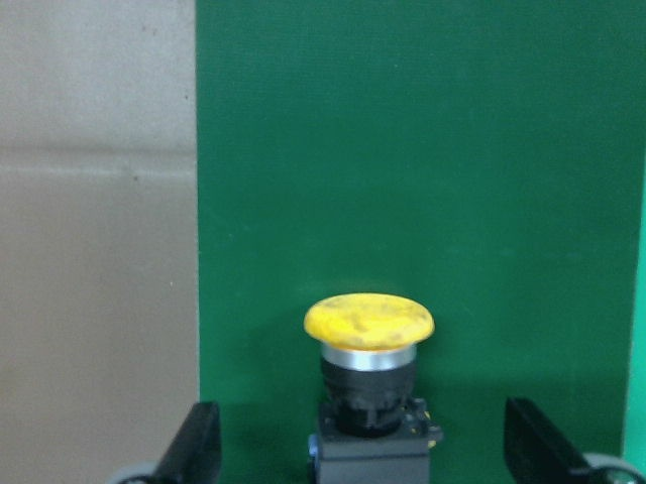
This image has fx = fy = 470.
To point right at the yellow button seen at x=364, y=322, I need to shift zero centimetres right and four centimetres up.
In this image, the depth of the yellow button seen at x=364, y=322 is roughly fourteen centimetres.
